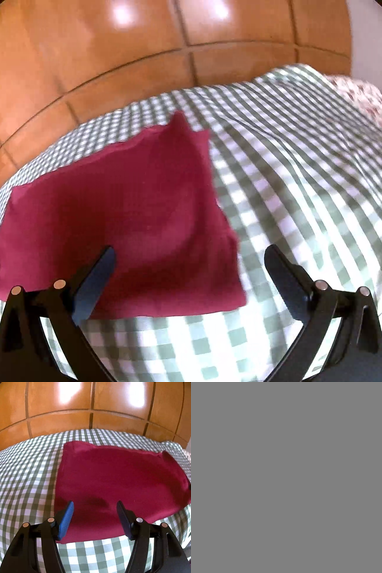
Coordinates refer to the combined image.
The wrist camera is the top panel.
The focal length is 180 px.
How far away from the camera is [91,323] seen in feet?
0.410

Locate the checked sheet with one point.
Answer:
[307,176]

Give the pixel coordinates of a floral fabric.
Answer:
[366, 97]

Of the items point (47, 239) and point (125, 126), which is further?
point (125, 126)

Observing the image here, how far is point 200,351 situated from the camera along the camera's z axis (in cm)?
10.0

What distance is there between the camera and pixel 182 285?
0.119 meters

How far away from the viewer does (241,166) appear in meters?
0.221

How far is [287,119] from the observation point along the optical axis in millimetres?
307

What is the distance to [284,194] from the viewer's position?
16.6 cm

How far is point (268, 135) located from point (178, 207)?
19.4 cm

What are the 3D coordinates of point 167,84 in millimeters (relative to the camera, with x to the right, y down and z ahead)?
(-71, -326, 478)

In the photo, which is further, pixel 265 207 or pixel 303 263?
pixel 265 207

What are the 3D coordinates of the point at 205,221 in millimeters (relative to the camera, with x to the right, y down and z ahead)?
(12, 24, 142)

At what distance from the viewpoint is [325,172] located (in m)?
0.192

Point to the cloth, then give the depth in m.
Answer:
(119, 205), 0.183 m

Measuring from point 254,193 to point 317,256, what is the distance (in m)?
0.095

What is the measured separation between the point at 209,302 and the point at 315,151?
0.254 metres

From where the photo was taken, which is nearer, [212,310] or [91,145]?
[212,310]

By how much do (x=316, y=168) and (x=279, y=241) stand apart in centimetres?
13.2

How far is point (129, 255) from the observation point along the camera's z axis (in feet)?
0.475
